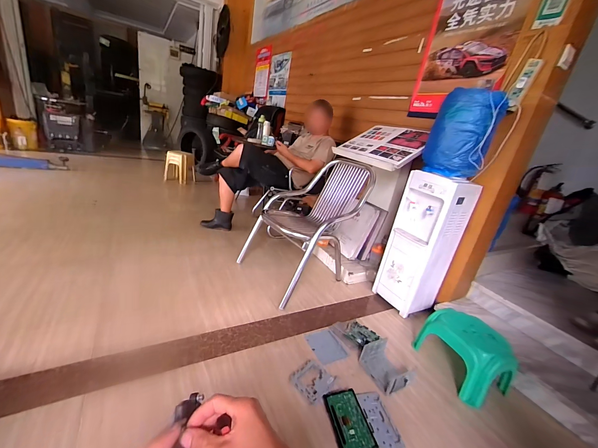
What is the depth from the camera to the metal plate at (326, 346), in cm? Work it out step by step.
Opposite edges: (317, 330), (336, 361)
Actual size parallel to the image plane ~ 16.4 cm
Size in the image = sqrt((336 - 317)**2 + (361 - 330)**2) = 36 px
Focal length ~ 270 px
Depth = focal length * actual size / size in the image = 270 * 16.4 / 36 = 123.0 cm
